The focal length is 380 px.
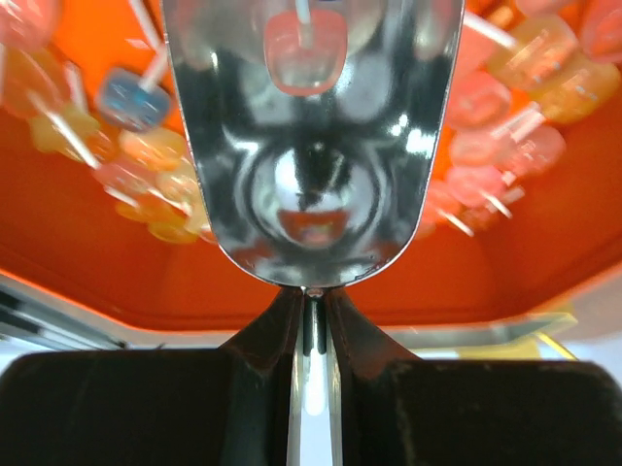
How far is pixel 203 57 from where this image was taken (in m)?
0.084

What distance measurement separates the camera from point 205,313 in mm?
203

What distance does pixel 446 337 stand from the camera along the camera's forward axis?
0.326 m

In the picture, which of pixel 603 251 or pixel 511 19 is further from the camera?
pixel 603 251

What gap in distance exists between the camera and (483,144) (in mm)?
139

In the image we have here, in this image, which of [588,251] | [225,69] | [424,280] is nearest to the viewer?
[225,69]

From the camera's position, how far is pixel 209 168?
10.0cm

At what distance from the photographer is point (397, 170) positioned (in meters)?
0.107

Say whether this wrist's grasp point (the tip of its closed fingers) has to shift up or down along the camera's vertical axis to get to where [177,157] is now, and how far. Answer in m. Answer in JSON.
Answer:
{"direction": "up", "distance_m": 0.049}

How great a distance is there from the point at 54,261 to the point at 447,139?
14.2 cm

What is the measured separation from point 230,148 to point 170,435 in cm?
7.9

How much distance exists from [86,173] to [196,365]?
14.2 centimetres

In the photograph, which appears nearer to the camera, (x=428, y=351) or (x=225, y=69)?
(x=225, y=69)

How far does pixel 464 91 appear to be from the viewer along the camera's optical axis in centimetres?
11.7

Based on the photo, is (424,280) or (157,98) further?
(424,280)

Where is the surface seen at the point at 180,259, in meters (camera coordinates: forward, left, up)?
(0.212, 0.077, -0.011)

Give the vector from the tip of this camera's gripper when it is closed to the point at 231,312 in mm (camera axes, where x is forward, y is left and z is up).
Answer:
(54, 45, -21)

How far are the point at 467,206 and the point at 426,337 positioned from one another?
0.178 m

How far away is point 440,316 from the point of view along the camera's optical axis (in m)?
0.201

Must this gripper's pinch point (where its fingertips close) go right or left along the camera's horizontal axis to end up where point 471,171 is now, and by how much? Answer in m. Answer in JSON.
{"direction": "right", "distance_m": 0.063}

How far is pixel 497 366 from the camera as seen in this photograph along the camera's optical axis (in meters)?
0.034

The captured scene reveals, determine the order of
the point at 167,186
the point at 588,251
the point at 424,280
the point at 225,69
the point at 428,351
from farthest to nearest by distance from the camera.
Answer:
1. the point at 428,351
2. the point at 424,280
3. the point at 167,186
4. the point at 588,251
5. the point at 225,69

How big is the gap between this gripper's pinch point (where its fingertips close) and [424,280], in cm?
8.4

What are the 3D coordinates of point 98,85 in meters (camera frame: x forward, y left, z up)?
(0.112, 0.065, 0.046)

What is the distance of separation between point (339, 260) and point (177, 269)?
0.123 meters

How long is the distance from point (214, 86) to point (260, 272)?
55 millimetres

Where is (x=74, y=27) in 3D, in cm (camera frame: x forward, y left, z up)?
(9.7, 6.3, 5.4)
